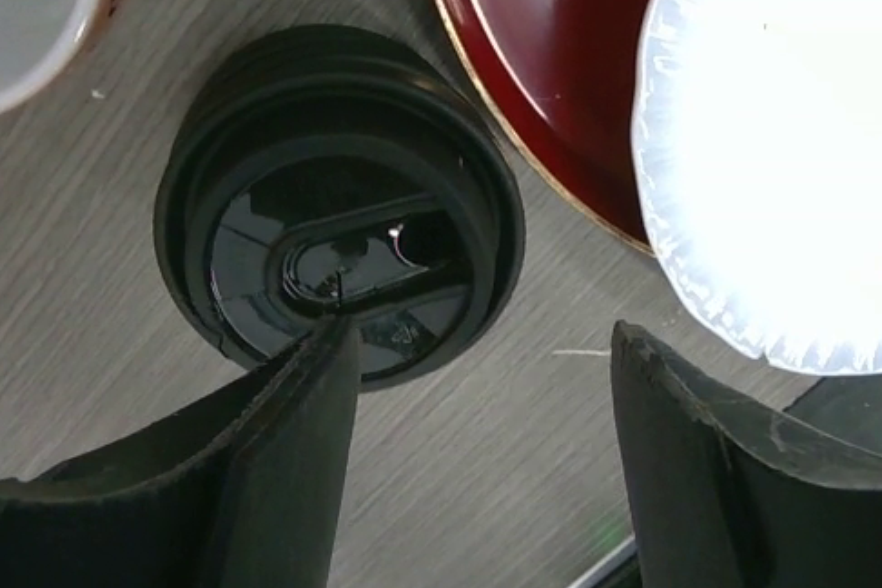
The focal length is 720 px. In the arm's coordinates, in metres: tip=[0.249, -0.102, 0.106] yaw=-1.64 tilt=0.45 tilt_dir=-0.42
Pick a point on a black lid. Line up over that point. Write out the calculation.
Black lid: at (338, 182)
Spot straight below the gripper: (468, 280)
Gap right in the image ≈ -0.027 m
Gap up in the image ≈ 0.027 m
Image right, in the arm's axes = (cos(yaw), sin(yaw)) = (cos(-1.64), sin(-1.64)) = (-0.069, -0.998)
Image up, in the arm's axes = (-sin(yaw), cos(yaw)) = (0.998, -0.069)
Move = gap right · image right + gap up · image up = -0.027 · (-0.069, -0.998) + 0.027 · (0.998, -0.069) = (0.029, 0.025) m
Target = tip + move = (0.249, -0.102) + (0.029, 0.025) = (0.278, -0.077) m
Distance to move = √(0.029² + 0.025²) = 0.038 m
Lined up to begin with (within 0.02 m)? 0.038 ≥ 0.02, so no
